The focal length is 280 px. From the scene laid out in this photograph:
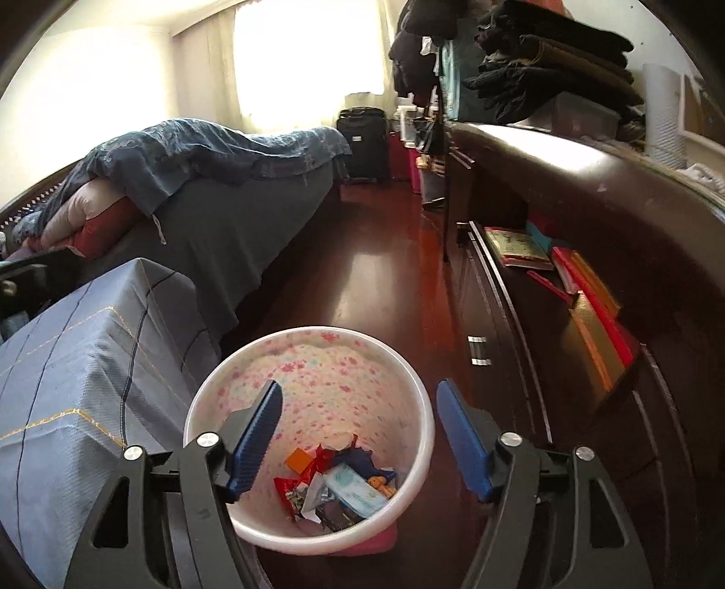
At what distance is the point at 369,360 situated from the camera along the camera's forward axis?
11.35 inches

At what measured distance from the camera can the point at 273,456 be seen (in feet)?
1.205

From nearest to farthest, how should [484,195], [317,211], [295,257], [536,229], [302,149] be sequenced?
[536,229], [484,195], [302,149], [295,257], [317,211]

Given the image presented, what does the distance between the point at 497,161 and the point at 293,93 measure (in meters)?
2.824

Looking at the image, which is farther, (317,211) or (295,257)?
(317,211)

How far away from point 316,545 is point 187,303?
511 mm

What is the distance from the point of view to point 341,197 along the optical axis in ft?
6.970

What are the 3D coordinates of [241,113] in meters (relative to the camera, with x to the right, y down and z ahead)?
(-1.299, -2.213, 2.315)

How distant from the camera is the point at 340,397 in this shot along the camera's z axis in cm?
35.6

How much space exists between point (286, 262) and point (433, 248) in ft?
2.443

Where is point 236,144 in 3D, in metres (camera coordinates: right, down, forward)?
(-0.367, -0.504, 0.669)

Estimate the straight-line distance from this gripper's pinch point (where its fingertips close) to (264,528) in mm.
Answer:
177

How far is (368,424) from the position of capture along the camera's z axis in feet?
1.222

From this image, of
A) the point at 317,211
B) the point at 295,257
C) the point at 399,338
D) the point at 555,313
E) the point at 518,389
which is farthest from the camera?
the point at 317,211

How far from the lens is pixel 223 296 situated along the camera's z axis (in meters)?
0.705

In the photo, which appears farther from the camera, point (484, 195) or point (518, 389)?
point (484, 195)

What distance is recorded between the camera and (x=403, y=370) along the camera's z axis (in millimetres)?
243

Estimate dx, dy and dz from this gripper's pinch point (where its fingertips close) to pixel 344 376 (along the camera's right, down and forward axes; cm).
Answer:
(-1.8, 4.1, 19.8)

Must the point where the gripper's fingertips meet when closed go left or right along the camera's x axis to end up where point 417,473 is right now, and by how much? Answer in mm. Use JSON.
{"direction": "right", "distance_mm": 40}

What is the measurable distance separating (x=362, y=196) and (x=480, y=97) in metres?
1.814

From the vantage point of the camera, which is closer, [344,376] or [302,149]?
[344,376]

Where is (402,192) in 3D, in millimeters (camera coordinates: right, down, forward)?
(368, -996, 2158)

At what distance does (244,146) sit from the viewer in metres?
0.707

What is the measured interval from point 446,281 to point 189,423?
1080mm

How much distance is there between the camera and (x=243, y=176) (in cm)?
72.6

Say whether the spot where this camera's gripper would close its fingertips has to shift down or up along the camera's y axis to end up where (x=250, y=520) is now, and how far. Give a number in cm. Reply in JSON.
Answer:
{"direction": "down", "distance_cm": 14.9}

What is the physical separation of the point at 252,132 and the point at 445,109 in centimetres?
256.9
